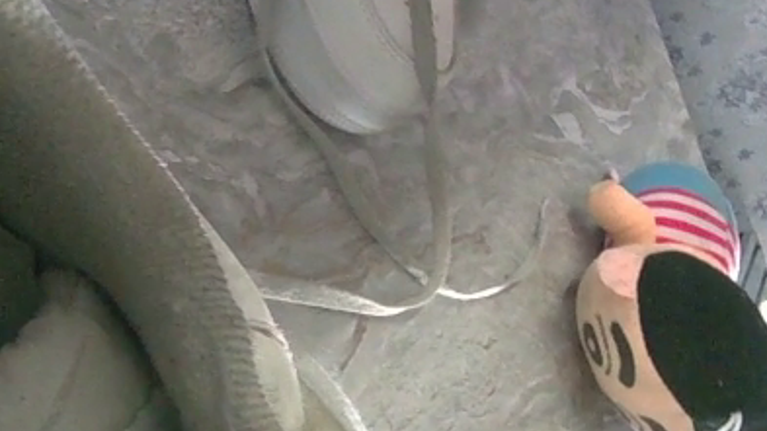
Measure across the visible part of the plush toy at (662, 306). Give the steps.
True size ≈ 8.1 cm
Endpoints: (580, 335), (735, 282)
Size in pixels = √((735 − 580)² + (335 − 282)²) = 164 px
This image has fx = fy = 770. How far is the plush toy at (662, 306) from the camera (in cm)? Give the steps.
Depth = focal length × true size / size in pixels = 770 × 8.1 / 164 = 38.0 cm
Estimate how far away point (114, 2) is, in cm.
23.4
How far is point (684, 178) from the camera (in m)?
0.447
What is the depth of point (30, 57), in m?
0.111
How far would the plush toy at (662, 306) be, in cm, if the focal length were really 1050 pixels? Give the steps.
Depth = focal length × true size / size in pixels = 1050 × 8.1 / 164 = 51.9 cm
